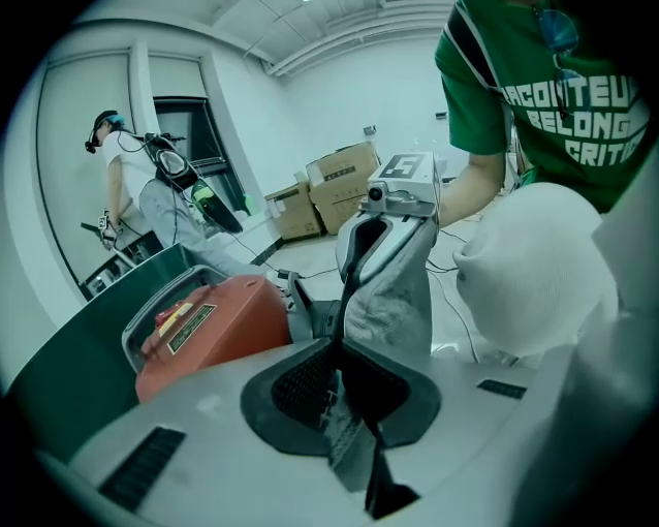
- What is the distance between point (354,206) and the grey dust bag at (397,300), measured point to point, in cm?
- 115.1 centimetres
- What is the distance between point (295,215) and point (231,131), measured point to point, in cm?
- 114.5 centimetres
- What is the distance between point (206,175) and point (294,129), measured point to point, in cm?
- 157.6 centimetres
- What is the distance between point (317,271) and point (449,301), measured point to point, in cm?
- 75.1 centimetres
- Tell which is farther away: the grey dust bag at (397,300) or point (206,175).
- point (206,175)
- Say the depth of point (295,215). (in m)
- 1.413 metres
